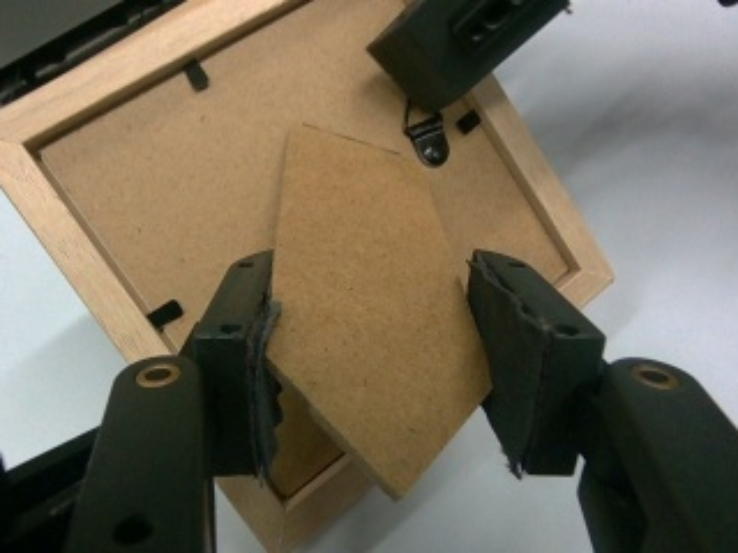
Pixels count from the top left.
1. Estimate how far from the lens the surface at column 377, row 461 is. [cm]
7.2 cm
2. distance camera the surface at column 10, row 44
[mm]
1378 mm
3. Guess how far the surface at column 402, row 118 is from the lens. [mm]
127 mm
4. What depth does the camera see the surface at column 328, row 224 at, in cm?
9.5 cm
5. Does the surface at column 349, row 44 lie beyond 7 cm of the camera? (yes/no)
yes
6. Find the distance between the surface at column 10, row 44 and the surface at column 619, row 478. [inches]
72.5 in
